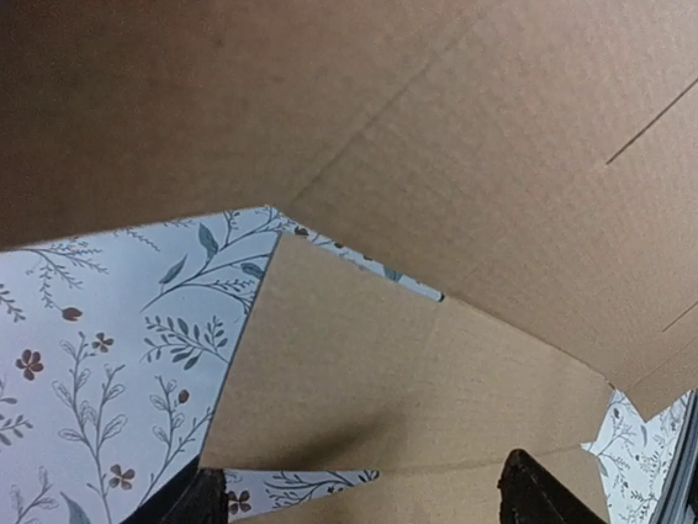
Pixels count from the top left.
Point (222, 260) lies at roughly 27.4 centimeters from the camera.
Point (109, 359) lies at roughly 20.4 centimeters from the camera.
Point (582, 482) lies at roughly 27.8 centimeters from the camera.
